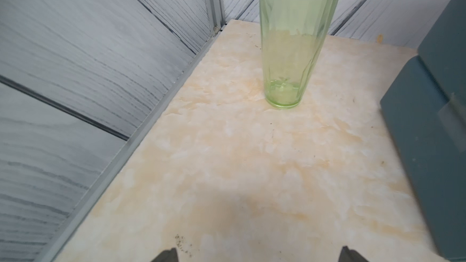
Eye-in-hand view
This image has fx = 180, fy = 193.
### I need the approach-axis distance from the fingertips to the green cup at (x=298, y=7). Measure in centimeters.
Estimated 13.9 centimeters.

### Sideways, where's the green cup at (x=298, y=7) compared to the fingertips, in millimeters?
Just about 42 millimeters right.

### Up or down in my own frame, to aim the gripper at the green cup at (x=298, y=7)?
You'd move up.

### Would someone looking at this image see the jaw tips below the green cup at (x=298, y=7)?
Yes.

